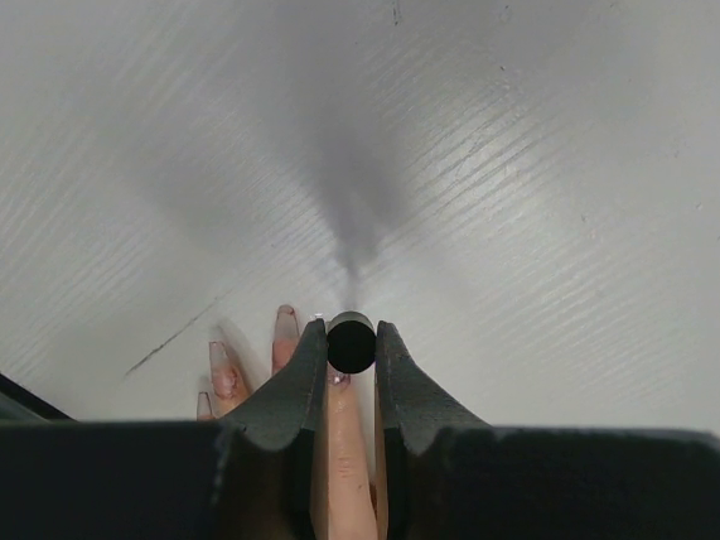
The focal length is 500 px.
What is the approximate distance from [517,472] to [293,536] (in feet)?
0.140

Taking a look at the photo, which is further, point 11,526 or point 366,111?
point 366,111

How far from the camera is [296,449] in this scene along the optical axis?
0.201ft

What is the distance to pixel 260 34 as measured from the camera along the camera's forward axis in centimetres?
13.9

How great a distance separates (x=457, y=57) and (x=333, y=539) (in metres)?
0.186

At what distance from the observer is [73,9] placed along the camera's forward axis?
0.137 m

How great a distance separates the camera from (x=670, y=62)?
5.45 inches

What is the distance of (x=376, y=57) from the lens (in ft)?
0.463

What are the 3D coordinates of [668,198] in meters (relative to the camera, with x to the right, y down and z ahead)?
(0.100, -0.023, 0.159)

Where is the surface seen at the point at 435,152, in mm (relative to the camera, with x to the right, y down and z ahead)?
(24, -37, 155)

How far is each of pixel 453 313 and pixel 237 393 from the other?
9.1cm

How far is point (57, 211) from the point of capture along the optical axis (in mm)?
170

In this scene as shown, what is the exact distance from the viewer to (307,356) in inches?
4.42

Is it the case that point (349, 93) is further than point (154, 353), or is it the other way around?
point (154, 353)

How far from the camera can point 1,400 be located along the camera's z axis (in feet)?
0.724

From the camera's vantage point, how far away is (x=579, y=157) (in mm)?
154

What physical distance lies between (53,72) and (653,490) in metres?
0.175

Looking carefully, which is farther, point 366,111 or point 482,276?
point 482,276

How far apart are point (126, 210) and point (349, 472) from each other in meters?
0.128

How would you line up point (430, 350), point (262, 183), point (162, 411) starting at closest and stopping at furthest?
1. point (262, 183)
2. point (430, 350)
3. point (162, 411)

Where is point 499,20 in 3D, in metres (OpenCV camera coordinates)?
(0.038, -0.068, 0.135)

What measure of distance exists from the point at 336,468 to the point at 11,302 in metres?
0.142

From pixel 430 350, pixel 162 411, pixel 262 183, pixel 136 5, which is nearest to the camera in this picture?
pixel 136 5
